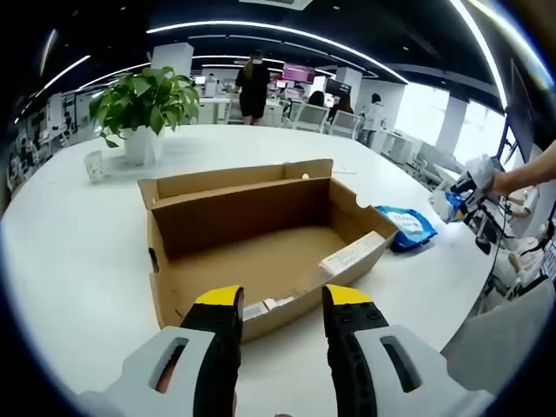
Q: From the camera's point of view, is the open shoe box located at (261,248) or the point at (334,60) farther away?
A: Given the point at (334,60) and the open shoe box located at (261,248), the farther one from the lens is the point at (334,60).
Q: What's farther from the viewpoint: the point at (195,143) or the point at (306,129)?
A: Given the point at (195,143) and the point at (306,129), the farther one from the lens is the point at (306,129).
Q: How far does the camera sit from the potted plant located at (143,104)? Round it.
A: Looking through the camera, the potted plant located at (143,104) is about 1 ft away.
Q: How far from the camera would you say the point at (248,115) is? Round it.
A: The point at (248,115) has a depth from the camera of 9 ft.
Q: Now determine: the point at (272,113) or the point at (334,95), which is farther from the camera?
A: Seen from the camera, of the point at (272,113) and the point at (334,95) the further one is the point at (334,95).
